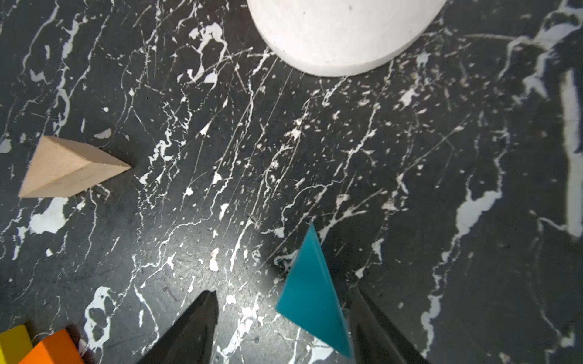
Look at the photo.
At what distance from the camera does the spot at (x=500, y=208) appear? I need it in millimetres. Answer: 111
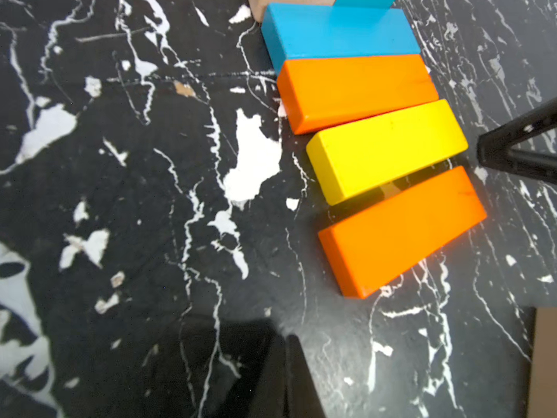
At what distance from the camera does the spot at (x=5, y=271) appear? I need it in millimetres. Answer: 82
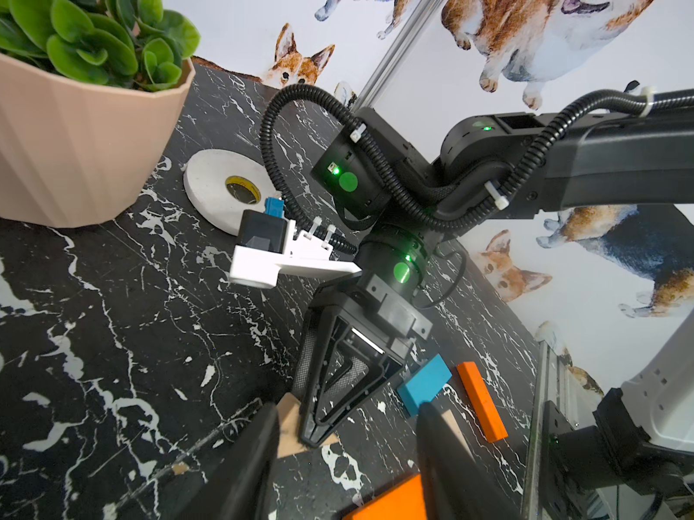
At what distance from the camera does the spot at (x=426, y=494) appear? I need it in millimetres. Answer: 87
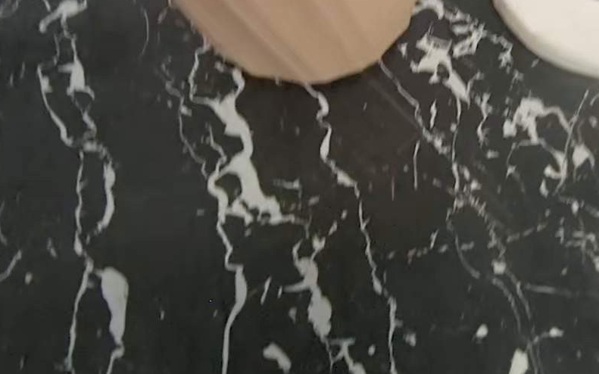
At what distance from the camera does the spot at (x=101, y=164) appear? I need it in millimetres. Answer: 242
